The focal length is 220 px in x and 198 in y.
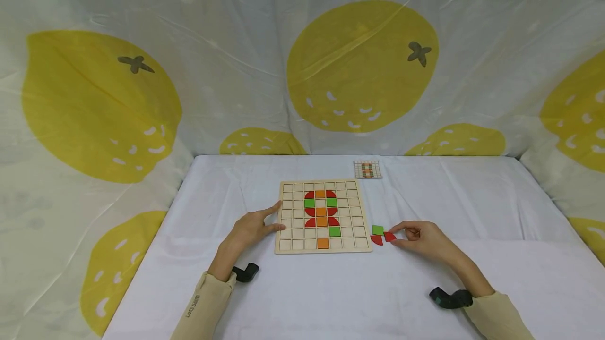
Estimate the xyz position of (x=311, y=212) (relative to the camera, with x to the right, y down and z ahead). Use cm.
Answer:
(0.7, 12.1, 57.9)

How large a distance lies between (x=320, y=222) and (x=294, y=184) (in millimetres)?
148

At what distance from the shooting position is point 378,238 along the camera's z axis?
52.3 centimetres

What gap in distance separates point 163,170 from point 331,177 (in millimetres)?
457

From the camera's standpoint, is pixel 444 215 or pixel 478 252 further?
pixel 444 215

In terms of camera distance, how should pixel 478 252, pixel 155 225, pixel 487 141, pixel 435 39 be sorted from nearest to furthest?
pixel 435 39, pixel 478 252, pixel 155 225, pixel 487 141

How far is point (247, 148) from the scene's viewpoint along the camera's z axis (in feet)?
2.31

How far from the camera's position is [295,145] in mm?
693

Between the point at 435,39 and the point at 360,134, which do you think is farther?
the point at 360,134

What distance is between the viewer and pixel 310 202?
598 millimetres

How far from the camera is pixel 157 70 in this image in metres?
0.51

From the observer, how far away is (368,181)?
0.64 meters

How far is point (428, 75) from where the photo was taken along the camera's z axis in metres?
0.49

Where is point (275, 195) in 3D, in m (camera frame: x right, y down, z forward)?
(-0.093, 0.078, 0.617)

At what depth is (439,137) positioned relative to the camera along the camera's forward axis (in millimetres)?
642

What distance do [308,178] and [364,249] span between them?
25.7 cm

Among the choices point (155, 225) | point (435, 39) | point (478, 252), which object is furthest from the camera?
point (155, 225)

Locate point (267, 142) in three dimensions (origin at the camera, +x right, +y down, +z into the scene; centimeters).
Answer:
(-12.3, -9.4, 66.7)

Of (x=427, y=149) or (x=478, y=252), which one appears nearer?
(x=478, y=252)

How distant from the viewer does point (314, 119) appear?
1.960 feet

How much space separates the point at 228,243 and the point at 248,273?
8.7cm

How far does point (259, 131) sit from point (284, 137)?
0.242 ft

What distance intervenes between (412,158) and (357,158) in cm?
16.8
